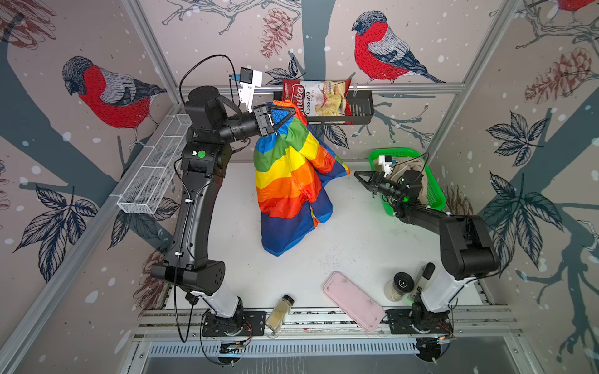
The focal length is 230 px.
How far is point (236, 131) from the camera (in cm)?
50.0
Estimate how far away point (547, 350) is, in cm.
64.9
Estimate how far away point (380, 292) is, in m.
0.811
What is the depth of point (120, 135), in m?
0.704
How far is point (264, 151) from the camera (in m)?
0.633
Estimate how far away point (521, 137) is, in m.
0.713
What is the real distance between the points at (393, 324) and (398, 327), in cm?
1.6
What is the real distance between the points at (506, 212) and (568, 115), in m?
0.336
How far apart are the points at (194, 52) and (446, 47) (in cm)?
96.5
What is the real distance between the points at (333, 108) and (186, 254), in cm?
72.8
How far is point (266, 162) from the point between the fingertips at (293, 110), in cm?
17.7
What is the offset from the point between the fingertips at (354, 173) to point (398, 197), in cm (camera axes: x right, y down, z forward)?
12.4, 8.4, -10.3
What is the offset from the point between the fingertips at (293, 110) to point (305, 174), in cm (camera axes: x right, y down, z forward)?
2.9, 15.5, 10.6
